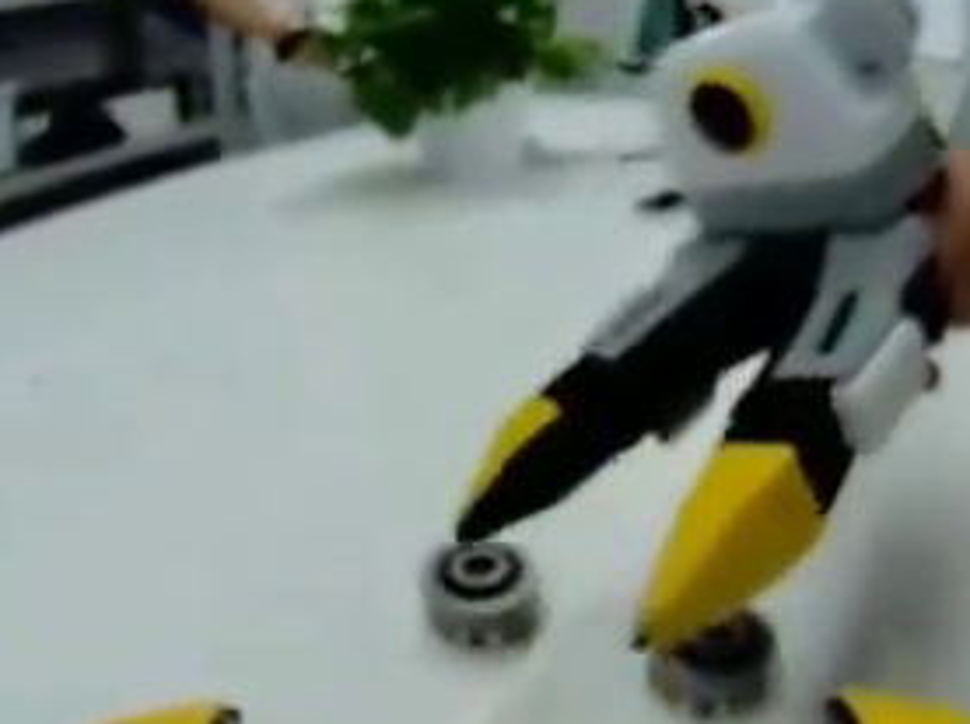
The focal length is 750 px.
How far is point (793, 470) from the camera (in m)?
0.15
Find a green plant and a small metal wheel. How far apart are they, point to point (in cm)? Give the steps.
Green plant: pixel (435, 40), depth ≈ 81.8 cm
Small metal wheel: pixel (481, 592), depth ≈ 24.2 cm
Difference across the image ≈ 47.0 cm
Depth difference = 81.8 - 24.2 = 57.6 cm
Distance = sqrt(difference across the image^2 + depth difference^2) = sqrt(47.0^2 + 57.6^2) = 74.3 cm
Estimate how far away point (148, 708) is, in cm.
20.9
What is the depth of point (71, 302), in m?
0.58
